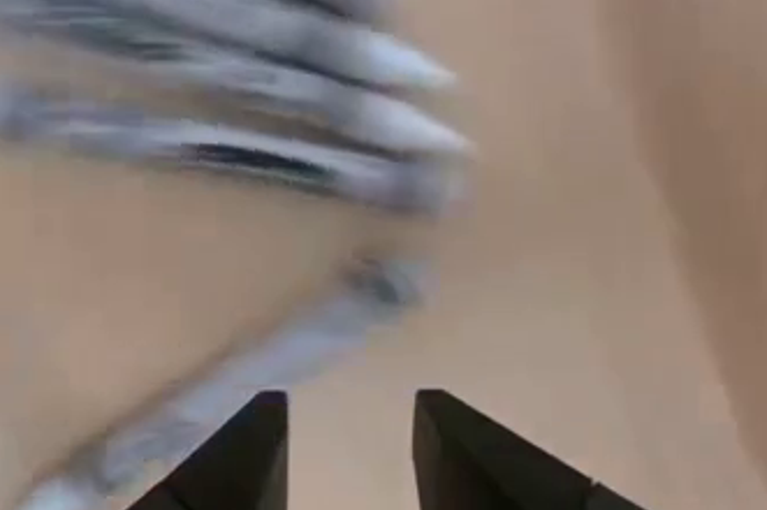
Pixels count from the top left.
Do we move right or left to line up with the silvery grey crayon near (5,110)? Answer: left
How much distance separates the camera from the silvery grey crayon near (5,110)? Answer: 12.7 centimeters
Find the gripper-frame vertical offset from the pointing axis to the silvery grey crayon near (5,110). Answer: up 3.9 centimeters
